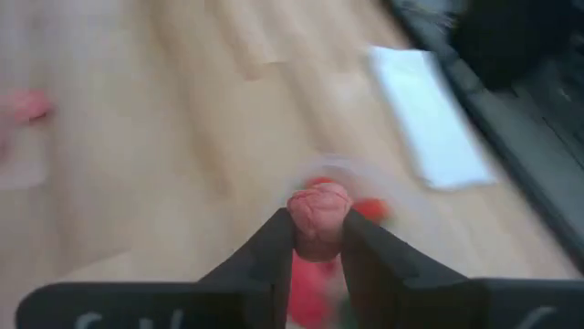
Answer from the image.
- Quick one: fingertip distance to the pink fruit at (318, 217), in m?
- 0.013 m
